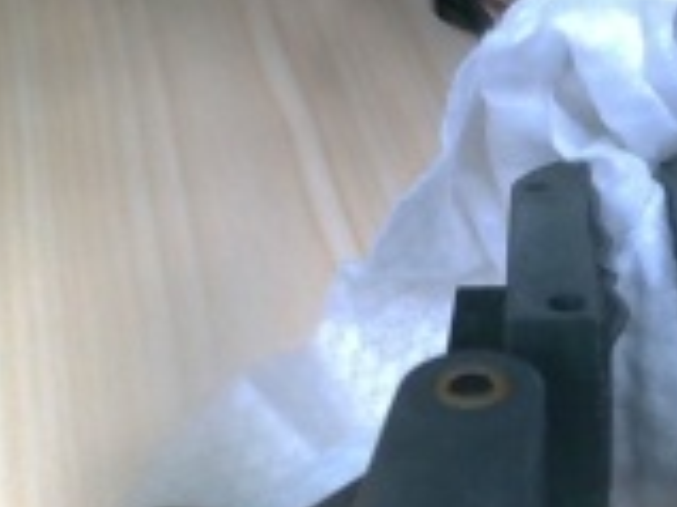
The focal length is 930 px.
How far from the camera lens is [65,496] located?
0.143m

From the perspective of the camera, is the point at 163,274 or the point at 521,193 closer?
the point at 521,193

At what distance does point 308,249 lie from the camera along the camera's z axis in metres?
0.147

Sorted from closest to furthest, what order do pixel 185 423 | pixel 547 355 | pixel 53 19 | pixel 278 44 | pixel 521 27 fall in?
pixel 547 355
pixel 521 27
pixel 185 423
pixel 278 44
pixel 53 19

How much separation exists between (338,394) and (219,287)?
42 millimetres

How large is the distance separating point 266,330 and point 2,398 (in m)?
0.043

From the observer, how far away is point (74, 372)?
0.153m

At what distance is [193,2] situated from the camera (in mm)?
186

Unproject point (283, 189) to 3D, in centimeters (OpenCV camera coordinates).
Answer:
(-0.8, -1.1, 15.5)

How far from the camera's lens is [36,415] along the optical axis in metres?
0.152

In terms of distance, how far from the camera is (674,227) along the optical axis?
7.6cm

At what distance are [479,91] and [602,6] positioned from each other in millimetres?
15

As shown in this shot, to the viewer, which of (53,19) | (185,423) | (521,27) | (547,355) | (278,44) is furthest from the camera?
(53,19)

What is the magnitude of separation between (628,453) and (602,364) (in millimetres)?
14

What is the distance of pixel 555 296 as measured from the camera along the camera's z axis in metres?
0.067

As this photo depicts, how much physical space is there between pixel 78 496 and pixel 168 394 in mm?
18

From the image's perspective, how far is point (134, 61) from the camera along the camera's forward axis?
0.601ft

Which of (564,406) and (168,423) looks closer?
(564,406)

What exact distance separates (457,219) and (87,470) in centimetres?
7.1

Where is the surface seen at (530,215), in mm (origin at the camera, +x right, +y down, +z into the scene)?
(16, -3, 78)

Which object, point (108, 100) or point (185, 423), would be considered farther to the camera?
point (108, 100)

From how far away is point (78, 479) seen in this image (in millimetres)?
143

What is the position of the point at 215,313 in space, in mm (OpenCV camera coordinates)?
(-17, 9, 148)
